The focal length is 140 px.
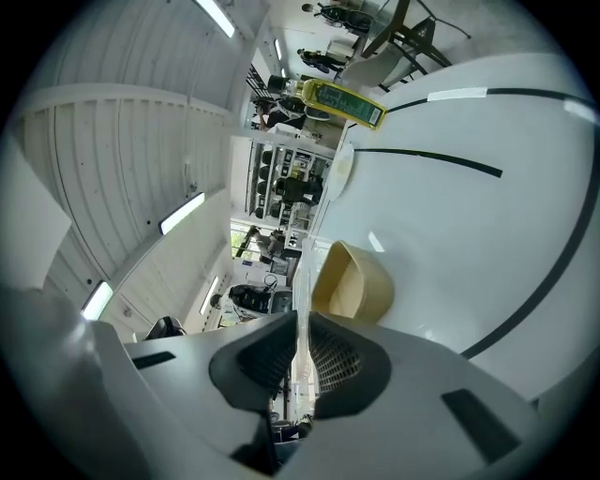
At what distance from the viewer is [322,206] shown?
49.2cm

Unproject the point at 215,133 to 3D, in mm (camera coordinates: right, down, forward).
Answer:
(-2075, -2630, 2603)

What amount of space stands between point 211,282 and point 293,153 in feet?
14.782

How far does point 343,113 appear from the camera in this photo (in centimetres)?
18.6

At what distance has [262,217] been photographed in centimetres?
394.5

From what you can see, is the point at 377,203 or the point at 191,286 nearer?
the point at 377,203

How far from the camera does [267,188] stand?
11.192 ft

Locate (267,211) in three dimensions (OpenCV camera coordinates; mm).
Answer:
(-952, -885, 3890)

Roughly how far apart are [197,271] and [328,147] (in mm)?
4848

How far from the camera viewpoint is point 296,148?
2974 mm

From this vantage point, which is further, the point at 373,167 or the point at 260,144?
the point at 260,144

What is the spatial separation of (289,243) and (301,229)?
50.2cm

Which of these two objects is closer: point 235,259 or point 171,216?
point 171,216

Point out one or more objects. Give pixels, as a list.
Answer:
- bowl (354,282)

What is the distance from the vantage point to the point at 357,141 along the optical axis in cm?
27.4

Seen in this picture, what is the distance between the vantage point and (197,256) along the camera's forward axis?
329.7cm

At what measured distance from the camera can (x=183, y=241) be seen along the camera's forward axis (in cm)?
259.4

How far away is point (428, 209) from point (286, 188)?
8.228 feet
